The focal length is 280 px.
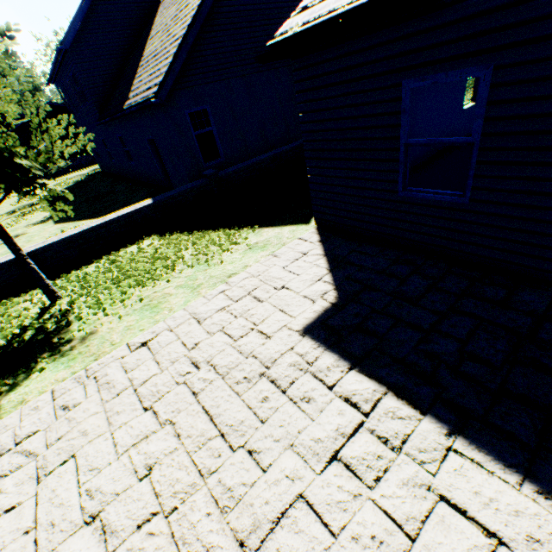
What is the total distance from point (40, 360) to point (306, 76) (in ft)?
21.7

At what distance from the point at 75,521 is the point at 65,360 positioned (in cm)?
261

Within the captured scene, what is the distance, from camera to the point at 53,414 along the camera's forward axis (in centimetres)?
362

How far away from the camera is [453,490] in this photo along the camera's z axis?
217 centimetres

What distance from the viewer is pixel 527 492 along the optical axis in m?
2.07

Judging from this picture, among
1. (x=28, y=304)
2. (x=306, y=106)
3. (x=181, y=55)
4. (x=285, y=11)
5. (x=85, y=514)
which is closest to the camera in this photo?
(x=85, y=514)

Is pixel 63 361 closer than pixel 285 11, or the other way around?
pixel 63 361

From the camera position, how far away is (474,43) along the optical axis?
303 cm

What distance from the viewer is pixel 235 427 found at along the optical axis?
9.70 feet

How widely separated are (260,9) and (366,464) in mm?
14724

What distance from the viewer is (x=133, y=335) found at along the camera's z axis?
182 inches

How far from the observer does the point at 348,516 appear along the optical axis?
218cm

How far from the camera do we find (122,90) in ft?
45.3

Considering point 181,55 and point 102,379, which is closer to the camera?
point 102,379

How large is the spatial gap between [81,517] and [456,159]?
10.7 metres

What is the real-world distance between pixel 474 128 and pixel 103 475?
5.75 metres

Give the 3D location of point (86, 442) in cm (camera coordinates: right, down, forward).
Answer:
(-219, 192, 319)

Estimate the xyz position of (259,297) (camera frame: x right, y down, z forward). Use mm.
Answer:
(-289, 363, 4746)

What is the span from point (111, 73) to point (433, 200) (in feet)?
65.8

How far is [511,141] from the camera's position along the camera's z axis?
3.21m

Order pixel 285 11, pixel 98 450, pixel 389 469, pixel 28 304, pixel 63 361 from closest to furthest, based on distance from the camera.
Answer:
pixel 389 469 → pixel 98 450 → pixel 63 361 → pixel 28 304 → pixel 285 11

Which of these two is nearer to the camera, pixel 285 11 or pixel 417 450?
pixel 417 450

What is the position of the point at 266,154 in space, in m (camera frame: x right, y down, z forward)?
(-0.35, -4.70, 10.70)
